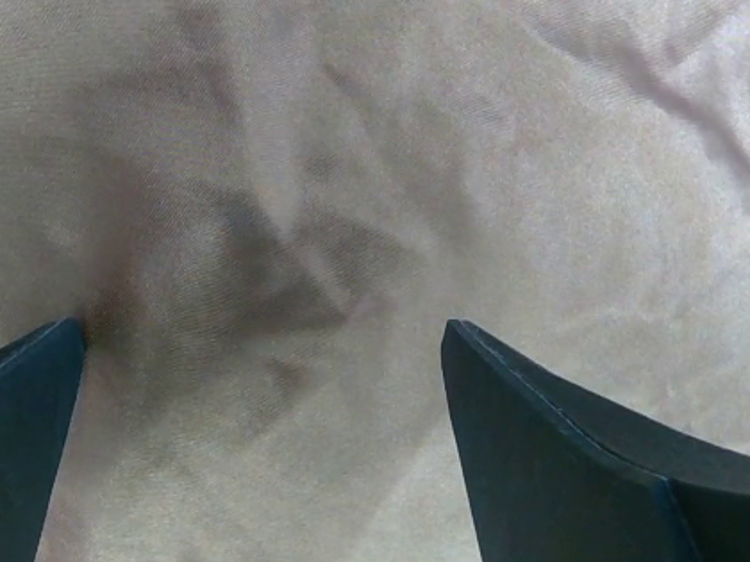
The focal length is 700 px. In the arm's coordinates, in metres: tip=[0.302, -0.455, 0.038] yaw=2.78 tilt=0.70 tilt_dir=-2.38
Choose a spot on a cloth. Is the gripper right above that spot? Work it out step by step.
Cloth: at (261, 93)
Going straight down, the gripper lands at: (236, 312)
Error right in the image ≈ 0.007 m
Error up in the image ≈ 0.051 m
Image right, in the arm's axes = (cos(yaw), sin(yaw)) = (cos(2.78), sin(2.78)) = (-0.935, 0.354)
Image up, in the arm's axes = (-sin(yaw), cos(yaw)) = (-0.354, -0.935)
Move = error right × image right + error up × image up = 0.007 × (-0.935, 0.354) + 0.051 × (-0.354, -0.935) = (-0.025, -0.045) m
New position = tip + move = (0.302, -0.455) + (-0.025, -0.045) = (0.277, -0.500) m
Length of the move = √((-0.025)² + (-0.045)²) = 0.051 m
Lined up (within 0.02 m)? 0.051 ≥ 0.02, so no
